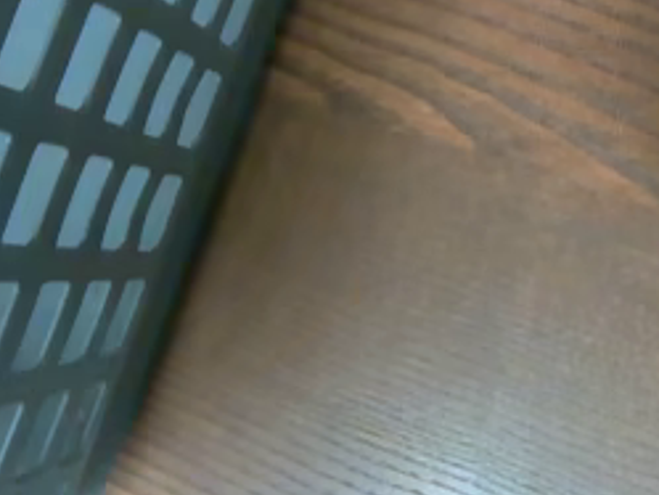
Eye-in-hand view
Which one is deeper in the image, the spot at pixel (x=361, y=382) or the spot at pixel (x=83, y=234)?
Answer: the spot at pixel (x=361, y=382)
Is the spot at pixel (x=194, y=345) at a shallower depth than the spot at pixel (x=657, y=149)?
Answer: nope
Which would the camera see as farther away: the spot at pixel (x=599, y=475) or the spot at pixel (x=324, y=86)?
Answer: the spot at pixel (x=324, y=86)
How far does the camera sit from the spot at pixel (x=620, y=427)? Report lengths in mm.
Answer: roughly 292 mm
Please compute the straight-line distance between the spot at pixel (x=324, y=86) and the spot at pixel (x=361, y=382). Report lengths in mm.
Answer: roughly 114 mm
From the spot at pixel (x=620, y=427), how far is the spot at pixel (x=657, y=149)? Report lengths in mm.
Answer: roughly 101 mm
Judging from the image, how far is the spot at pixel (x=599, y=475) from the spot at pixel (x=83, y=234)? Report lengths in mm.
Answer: roughly 186 mm
